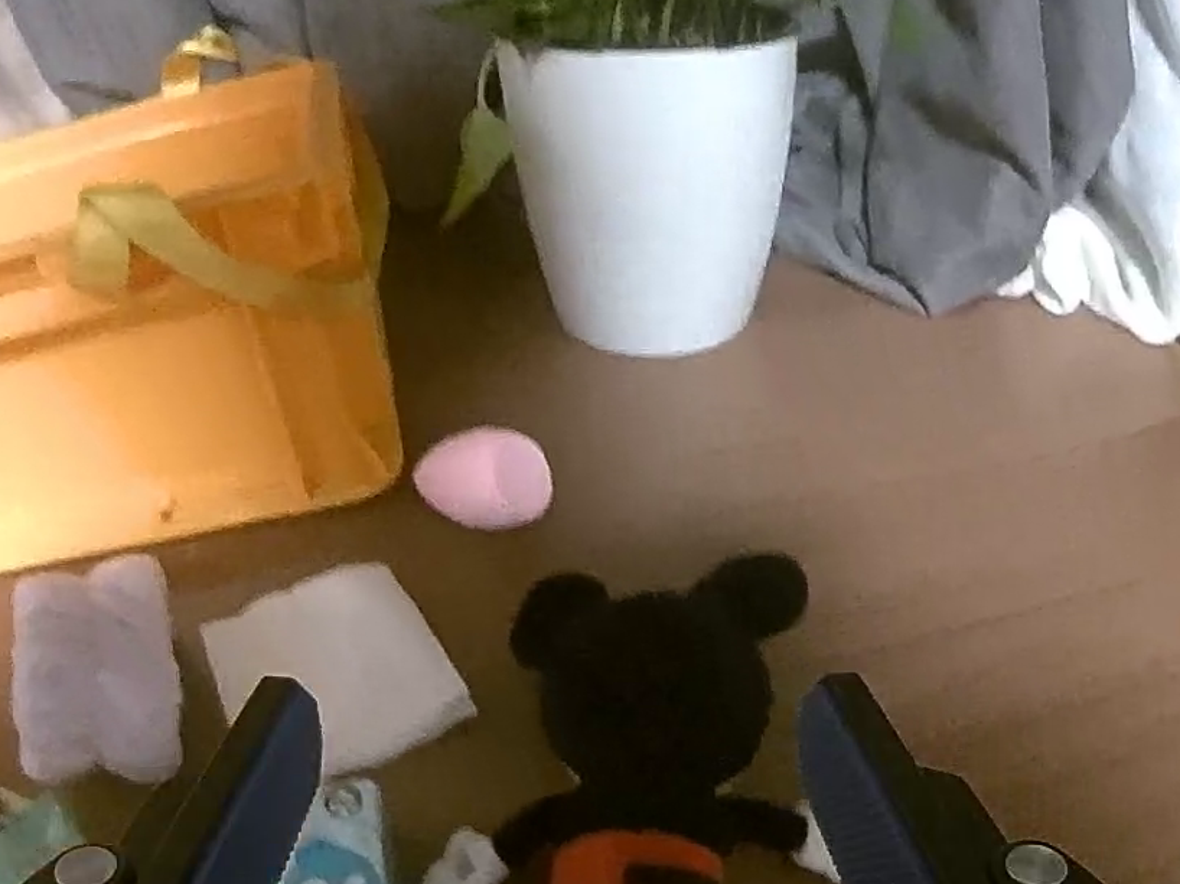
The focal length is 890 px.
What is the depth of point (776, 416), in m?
0.389
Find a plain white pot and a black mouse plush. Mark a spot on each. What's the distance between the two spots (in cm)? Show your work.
Plain white pot: pixel (652, 159), depth ≈ 35.5 cm
Black mouse plush: pixel (659, 692), depth ≈ 22.7 cm
Difference in the image plane ≈ 18.6 cm
Depth difference = 35.5 - 22.7 = 12.8 cm
Straight-line distance = sqrt(difference in the image plane^2 + depth difference^2) = sqrt(18.6^2 + 12.8^2) = 22.6 cm
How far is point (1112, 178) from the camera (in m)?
0.408
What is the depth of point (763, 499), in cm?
34.6
